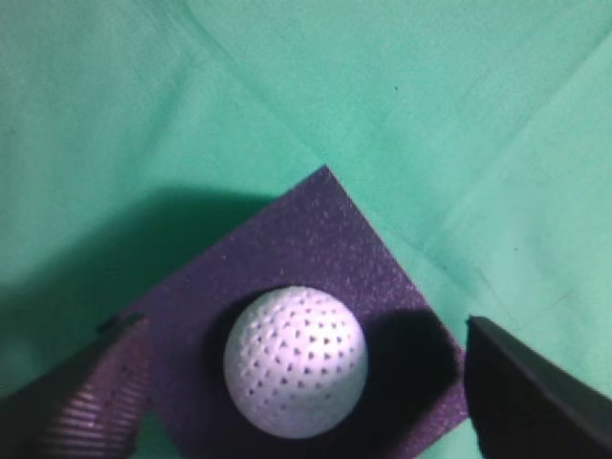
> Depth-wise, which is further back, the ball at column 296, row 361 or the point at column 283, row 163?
I'd go with the point at column 283, row 163.
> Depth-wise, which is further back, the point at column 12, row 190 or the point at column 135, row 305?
I'd go with the point at column 12, row 190.
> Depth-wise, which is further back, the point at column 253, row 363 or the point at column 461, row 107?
I'd go with the point at column 461, row 107.
